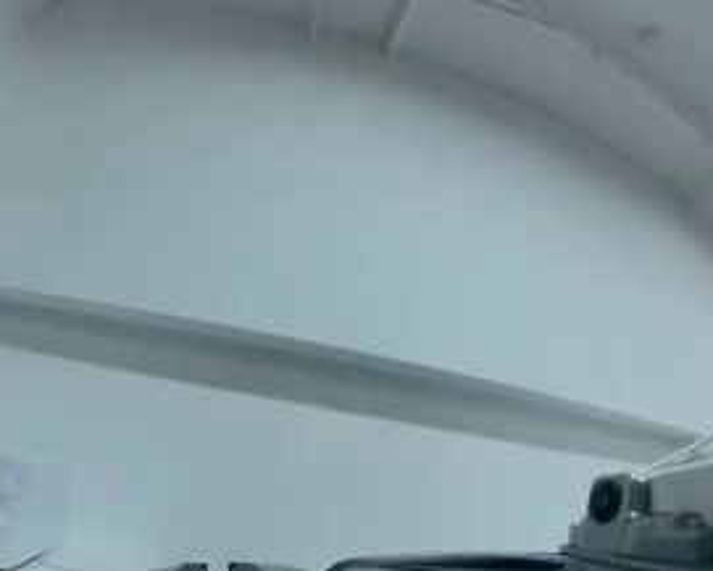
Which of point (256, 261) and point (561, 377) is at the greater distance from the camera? Farther: point (561, 377)
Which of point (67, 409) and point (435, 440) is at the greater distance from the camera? Farther: point (435, 440)
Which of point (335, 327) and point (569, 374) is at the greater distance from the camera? Farther: point (569, 374)
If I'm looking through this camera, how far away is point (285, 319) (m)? Its depth is about 1.2 m.
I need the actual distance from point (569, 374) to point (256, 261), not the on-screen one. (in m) Around 1.2 m.
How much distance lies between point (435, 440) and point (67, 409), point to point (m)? Roughly 1.2 m.
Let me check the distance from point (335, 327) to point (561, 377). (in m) roughly 0.9 m
